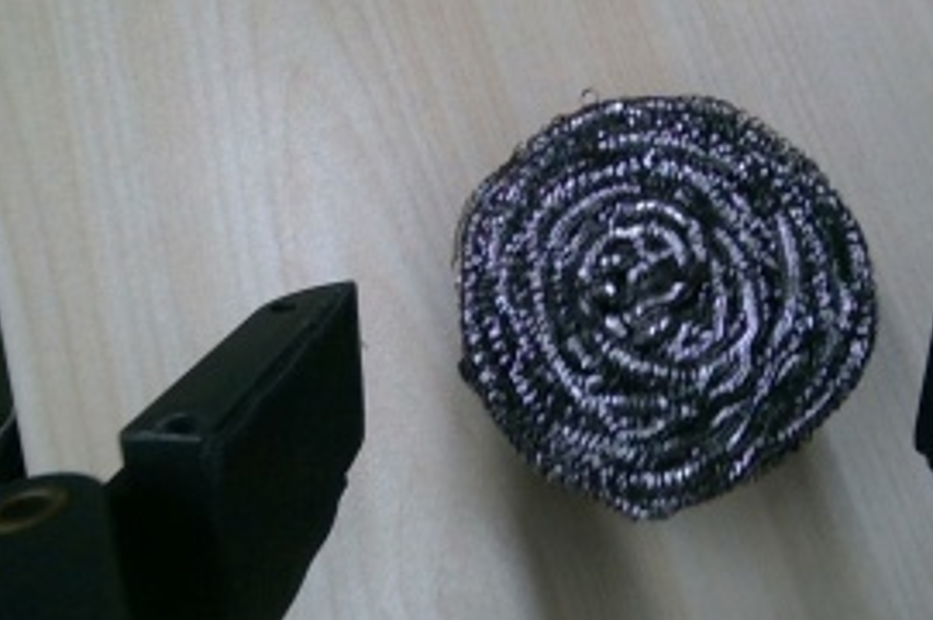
- How wide is the round steel-wool scourer, so I know how far to open the claw in cm?
- approx. 5.4 centimeters
